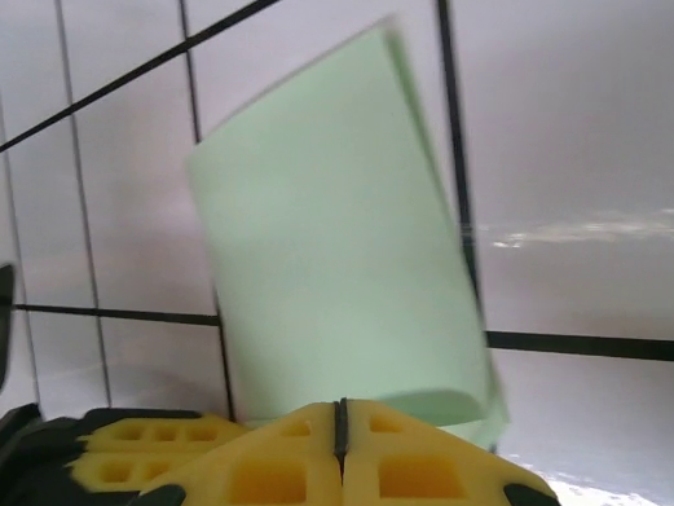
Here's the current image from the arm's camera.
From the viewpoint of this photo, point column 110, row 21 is 21.2 centimetres away.
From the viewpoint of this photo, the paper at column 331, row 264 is 14.8 centimetres away.
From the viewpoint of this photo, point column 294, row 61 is 14.8 centimetres away.
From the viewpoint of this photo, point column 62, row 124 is 25.2 centimetres away.
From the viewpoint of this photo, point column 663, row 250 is 9.5 centimetres away.
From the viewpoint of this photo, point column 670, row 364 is 9.6 centimetres away.
